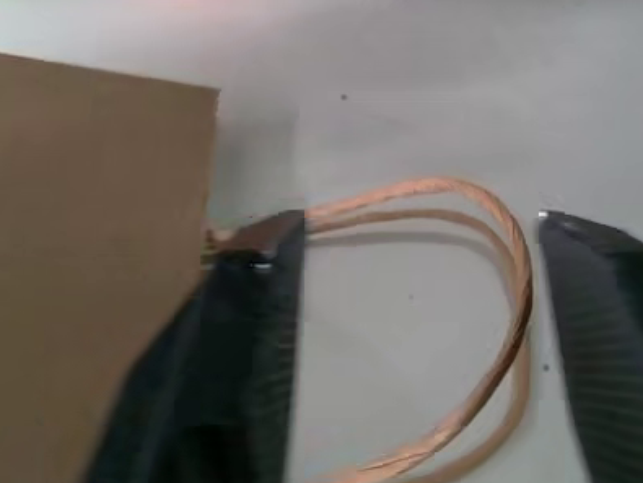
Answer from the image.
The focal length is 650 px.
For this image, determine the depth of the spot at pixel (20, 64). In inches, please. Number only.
8.3
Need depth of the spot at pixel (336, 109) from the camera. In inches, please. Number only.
9.2
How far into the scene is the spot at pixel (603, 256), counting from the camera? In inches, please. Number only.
3.1
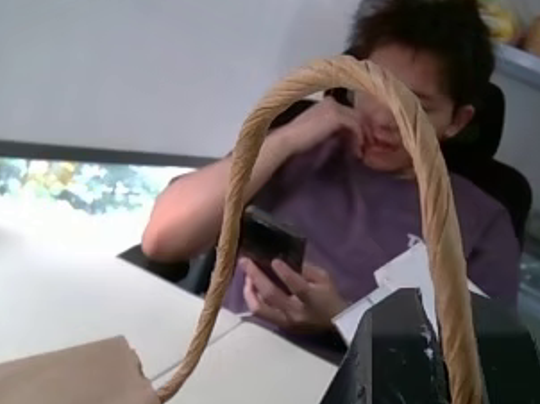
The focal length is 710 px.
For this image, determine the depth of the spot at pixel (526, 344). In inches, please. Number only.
2.8
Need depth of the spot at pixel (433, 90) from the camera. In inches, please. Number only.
38.5
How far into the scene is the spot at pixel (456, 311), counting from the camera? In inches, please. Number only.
2.7
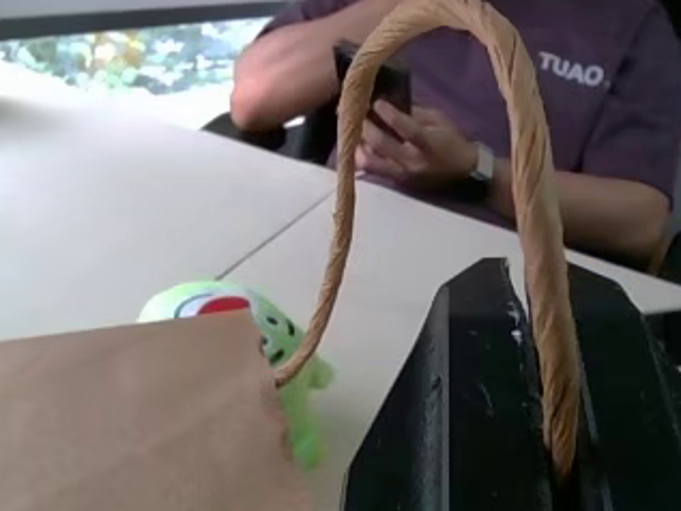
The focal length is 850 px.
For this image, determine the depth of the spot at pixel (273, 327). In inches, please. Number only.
12.6
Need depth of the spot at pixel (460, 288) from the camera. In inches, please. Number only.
3.1
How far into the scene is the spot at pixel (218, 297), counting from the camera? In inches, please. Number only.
13.2
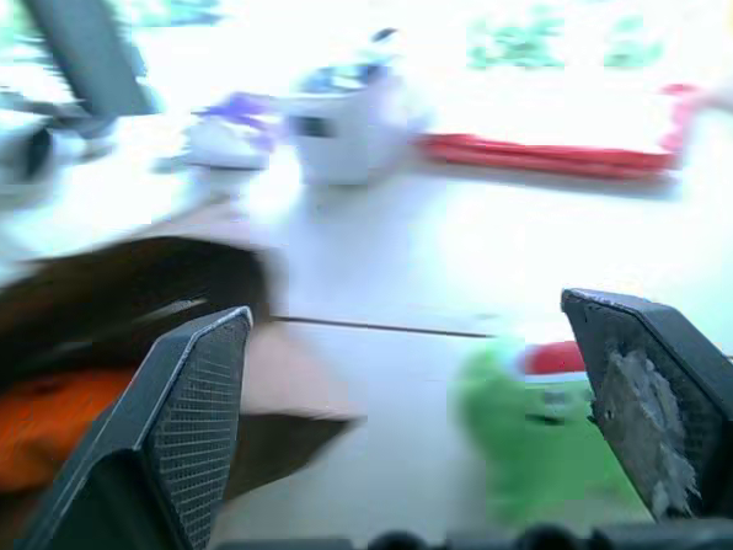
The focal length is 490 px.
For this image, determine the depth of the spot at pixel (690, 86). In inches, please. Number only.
17.4
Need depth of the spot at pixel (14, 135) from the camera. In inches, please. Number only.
21.5
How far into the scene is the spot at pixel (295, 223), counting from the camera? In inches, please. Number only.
15.8
